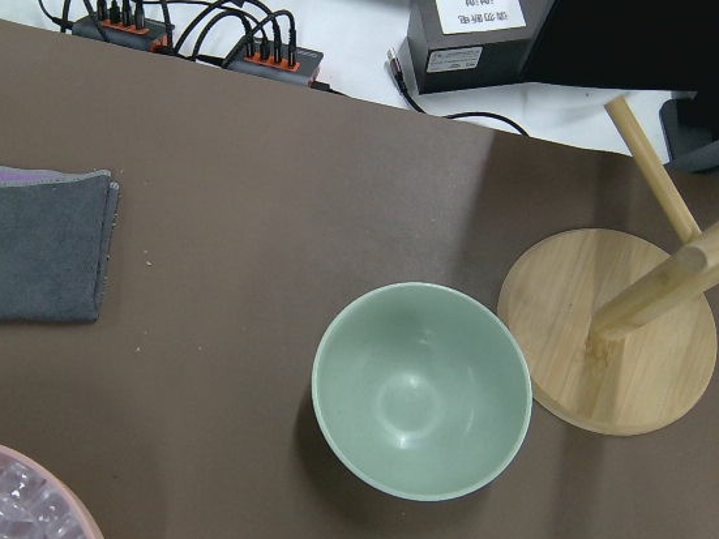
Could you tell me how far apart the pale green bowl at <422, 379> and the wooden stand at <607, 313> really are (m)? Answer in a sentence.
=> It's about 0.130 metres.
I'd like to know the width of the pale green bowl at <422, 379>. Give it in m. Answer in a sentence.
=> I'd say 0.134 metres.
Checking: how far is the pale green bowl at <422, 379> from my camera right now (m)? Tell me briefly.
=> 0.417 metres.
